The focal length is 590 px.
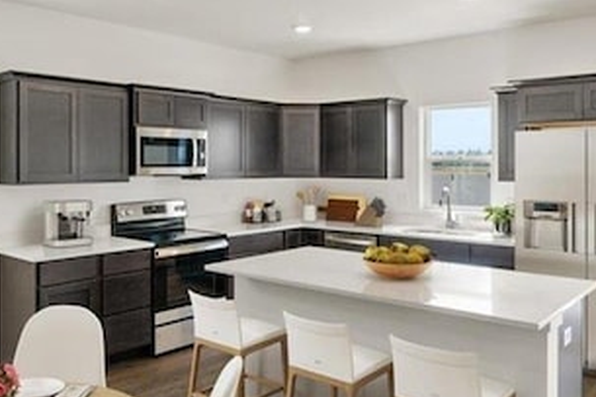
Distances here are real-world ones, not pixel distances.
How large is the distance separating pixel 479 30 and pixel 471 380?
386cm

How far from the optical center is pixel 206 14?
15.4 feet

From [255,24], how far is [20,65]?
1884 millimetres

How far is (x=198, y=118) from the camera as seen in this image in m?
5.38

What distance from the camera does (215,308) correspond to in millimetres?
3108

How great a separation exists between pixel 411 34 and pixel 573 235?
2.30 metres

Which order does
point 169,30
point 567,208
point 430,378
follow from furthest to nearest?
point 169,30, point 567,208, point 430,378

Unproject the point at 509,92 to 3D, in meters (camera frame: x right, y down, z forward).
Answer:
(1.82, -0.92, 5.09)

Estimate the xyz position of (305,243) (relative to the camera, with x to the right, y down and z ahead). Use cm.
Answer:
(8, 45, 619)

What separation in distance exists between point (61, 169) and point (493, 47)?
3867 millimetres

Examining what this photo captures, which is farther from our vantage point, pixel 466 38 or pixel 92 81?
pixel 466 38

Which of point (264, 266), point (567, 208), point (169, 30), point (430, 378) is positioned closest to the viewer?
point (430, 378)

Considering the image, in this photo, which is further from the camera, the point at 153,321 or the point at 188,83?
the point at 188,83

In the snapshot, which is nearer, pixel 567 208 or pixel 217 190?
pixel 567 208

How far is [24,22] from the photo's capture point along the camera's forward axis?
4436 mm

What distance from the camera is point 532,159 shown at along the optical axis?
4553mm

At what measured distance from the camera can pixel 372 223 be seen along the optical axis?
613 cm

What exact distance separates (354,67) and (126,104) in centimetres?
262

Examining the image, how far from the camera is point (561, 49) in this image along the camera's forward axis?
4.97 m

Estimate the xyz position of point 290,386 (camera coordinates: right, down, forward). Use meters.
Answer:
(-0.04, 0.90, 2.94)

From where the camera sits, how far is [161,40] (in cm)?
542

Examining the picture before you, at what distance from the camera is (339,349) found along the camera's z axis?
2.69 metres

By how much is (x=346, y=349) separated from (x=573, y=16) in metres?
3.66
